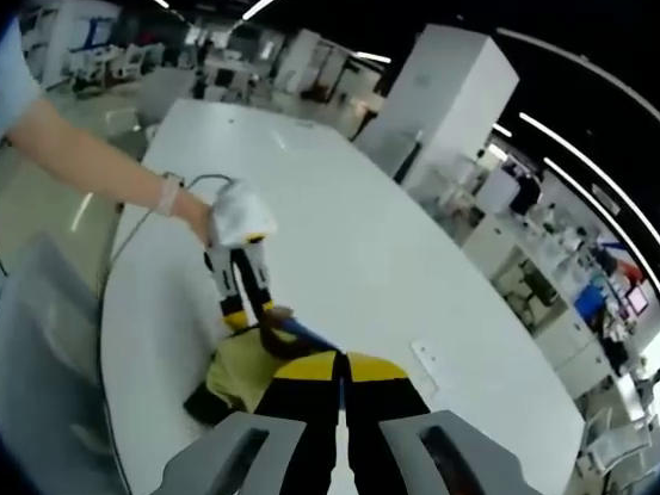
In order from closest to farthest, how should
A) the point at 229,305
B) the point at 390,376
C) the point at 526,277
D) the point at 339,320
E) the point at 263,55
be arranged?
the point at 390,376, the point at 229,305, the point at 339,320, the point at 526,277, the point at 263,55

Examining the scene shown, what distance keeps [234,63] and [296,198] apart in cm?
546.6

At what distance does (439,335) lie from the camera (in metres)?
0.555

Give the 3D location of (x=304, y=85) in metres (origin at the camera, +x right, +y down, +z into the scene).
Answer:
(-0.675, -4.061, 5.413)

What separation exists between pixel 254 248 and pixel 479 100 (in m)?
3.165

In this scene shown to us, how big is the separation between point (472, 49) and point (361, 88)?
14.279 feet

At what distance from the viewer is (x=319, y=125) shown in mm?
1763

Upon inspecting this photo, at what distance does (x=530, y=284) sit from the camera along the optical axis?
2.302m

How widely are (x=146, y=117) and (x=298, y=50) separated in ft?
16.778

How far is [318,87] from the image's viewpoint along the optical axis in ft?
18.323

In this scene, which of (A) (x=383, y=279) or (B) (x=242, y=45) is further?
(B) (x=242, y=45)

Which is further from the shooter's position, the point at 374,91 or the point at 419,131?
the point at 374,91

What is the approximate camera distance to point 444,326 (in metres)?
0.587

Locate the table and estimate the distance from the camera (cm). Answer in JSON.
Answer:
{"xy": [346, 255], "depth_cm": 65.5}

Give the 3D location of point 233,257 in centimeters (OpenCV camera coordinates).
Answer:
(-12.7, 1.3, 31.7)

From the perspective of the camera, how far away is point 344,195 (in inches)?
36.96

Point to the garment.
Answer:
(240,376)

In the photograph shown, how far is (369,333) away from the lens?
486 millimetres

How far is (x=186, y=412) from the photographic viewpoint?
24.7cm
